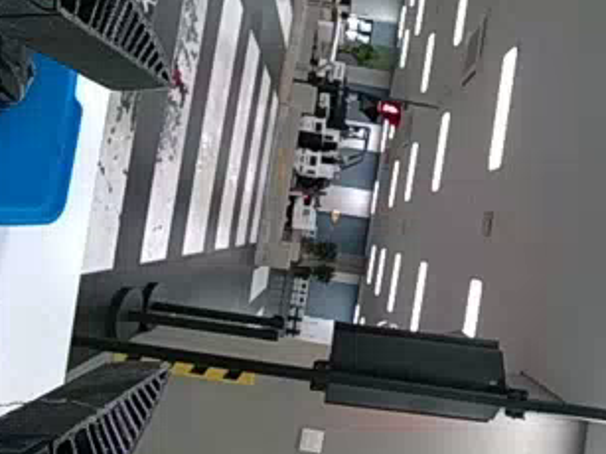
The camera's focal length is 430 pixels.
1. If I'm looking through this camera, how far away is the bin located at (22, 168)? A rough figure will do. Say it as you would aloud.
forty-one centimetres
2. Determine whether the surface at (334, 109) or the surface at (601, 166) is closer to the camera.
the surface at (601, 166)
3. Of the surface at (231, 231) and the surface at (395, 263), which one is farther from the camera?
the surface at (395, 263)
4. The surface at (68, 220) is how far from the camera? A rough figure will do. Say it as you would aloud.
fifty-six centimetres
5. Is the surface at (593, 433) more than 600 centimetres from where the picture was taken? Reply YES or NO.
NO
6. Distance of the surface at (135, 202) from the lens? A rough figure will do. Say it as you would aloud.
two hundred thirty-nine centimetres
